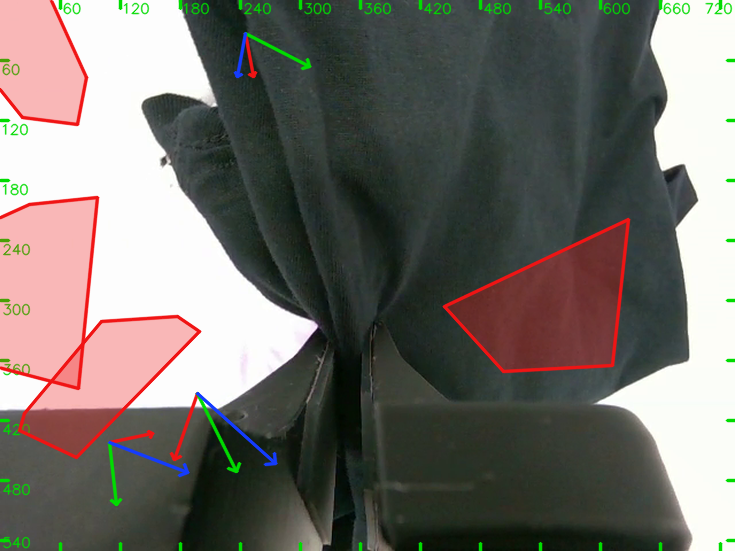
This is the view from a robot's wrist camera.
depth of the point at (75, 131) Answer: 406 millimetres
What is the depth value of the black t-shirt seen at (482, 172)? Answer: 153 millimetres
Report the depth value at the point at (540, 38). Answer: 166 millimetres
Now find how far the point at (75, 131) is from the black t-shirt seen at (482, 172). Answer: 412 millimetres
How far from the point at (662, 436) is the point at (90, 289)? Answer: 482 millimetres
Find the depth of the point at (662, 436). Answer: 262 millimetres
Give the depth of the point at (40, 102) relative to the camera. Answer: 355 millimetres
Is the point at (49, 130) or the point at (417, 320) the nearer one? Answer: the point at (417, 320)
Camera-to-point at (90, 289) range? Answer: 430 millimetres
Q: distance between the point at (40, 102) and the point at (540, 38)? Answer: 381 millimetres
